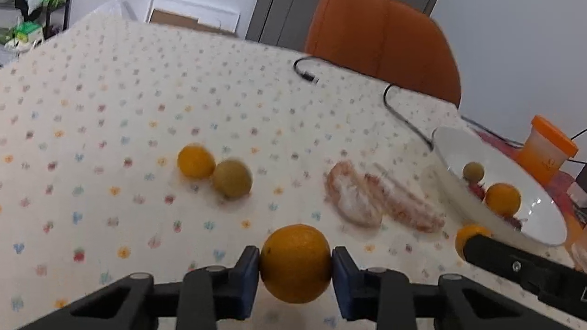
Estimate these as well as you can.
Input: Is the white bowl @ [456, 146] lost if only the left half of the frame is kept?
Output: yes
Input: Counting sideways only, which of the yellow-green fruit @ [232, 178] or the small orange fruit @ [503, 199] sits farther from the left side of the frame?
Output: the small orange fruit
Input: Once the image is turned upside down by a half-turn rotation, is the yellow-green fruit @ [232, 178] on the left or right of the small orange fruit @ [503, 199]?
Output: right
